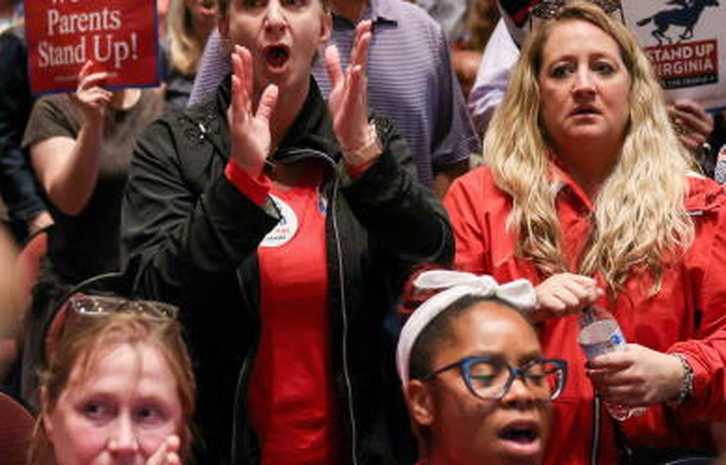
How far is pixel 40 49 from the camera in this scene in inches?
197

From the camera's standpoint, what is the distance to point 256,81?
11.8ft

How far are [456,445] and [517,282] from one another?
1.22 ft

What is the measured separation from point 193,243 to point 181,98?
2.43 m

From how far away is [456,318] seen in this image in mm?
3010

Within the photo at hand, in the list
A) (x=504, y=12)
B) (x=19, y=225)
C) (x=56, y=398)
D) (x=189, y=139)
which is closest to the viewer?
(x=56, y=398)

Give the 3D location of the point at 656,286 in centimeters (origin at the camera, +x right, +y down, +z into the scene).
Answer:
(55, 10, 341)

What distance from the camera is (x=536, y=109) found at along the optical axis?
146 inches

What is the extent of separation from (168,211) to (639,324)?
3.02ft

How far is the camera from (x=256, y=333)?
130 inches

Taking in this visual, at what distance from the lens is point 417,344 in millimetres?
3046

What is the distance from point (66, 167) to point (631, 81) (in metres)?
1.70

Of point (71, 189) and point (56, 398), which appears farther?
point (71, 189)

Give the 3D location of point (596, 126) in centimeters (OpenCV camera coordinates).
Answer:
(47, -22, 364)

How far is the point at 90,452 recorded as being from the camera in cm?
284

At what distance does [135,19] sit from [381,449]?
2.07 m

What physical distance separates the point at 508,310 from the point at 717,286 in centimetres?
63

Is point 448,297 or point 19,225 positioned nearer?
point 448,297

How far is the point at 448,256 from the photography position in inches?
133

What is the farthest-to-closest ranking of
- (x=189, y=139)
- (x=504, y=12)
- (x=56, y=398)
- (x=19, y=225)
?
1. (x=19, y=225)
2. (x=504, y=12)
3. (x=189, y=139)
4. (x=56, y=398)

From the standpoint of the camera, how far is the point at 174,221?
11.2 ft

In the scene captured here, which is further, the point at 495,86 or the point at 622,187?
the point at 495,86

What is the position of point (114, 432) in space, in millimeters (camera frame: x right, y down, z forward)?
(-397, 319, 2843)
